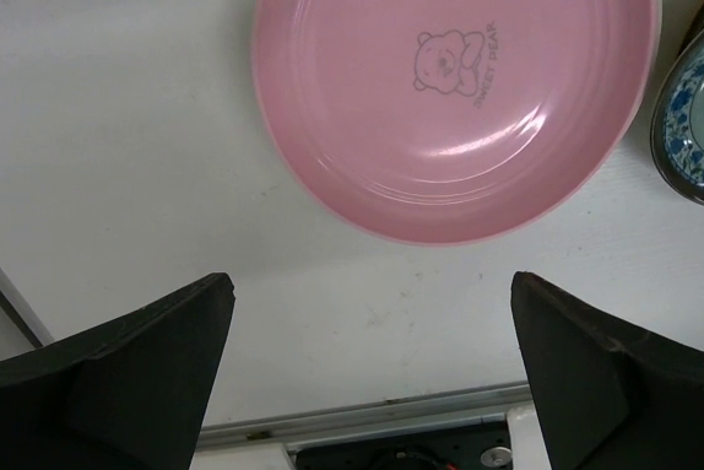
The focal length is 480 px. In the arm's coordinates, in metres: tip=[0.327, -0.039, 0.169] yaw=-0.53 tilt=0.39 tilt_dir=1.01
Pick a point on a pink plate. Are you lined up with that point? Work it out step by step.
Pink plate: pixel (458, 76)
Where the gripper would land: (374, 140)
Gap right in the image ≈ 0.046 m
Gap up in the image ≈ 0.034 m
Image right, in the arm's axes = (cos(yaw), sin(yaw)) = (cos(-0.53), sin(-0.53)) = (0.863, -0.506)
Image up, in the arm's axes = (-sin(yaw), cos(yaw)) = (0.506, 0.863)
Move = gap right × image right + gap up × image up = 0.046 × (0.863, -0.506) + 0.034 × (0.506, 0.863) = (0.057, 0.006) m
Target = tip + move = (0.327, -0.039) + (0.057, 0.006) = (0.384, -0.033) m
Length of the move = √(0.057² + 0.006²) = 0.057 m
Lined up (within 0.02 m)? 0.057 ≥ 0.02, so no
